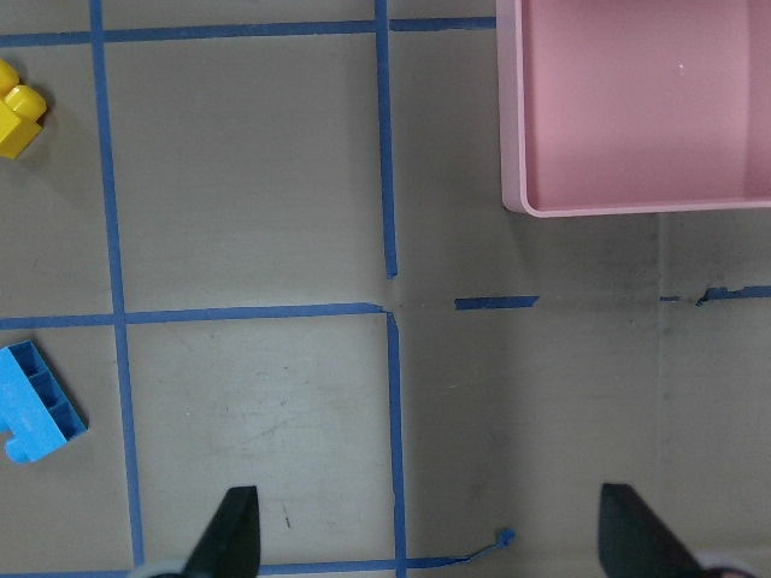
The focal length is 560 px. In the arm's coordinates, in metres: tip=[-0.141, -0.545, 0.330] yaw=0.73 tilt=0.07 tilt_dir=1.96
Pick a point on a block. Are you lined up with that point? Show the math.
Block: at (41, 420)
Spot straight below the gripper: (397, 337)
Gap right in the image ≈ -0.302 m
Gap up in the image ≈ -0.060 m
Image right, in the arm's axes = (cos(yaw), sin(yaw)) = (cos(0.73), sin(0.73)) = (0.745, 0.667)
Image up, in the arm's axes = (-sin(yaw), cos(yaw)) = (-0.667, 0.745)
Move = gap right × image right + gap up × image up = -0.302 × (0.745, 0.667) + (-0.060) × (-0.667, 0.745) = (-0.185, -0.246) m
Goal = tip + move = (-0.141, -0.545) + (-0.185, -0.246) = (-0.326, -0.791) m
Distance to move = √((-0.185)² + (-0.246)²) = 0.308 m
Lined up (within 0.02 m)? 0.308 ≥ 0.02, so no
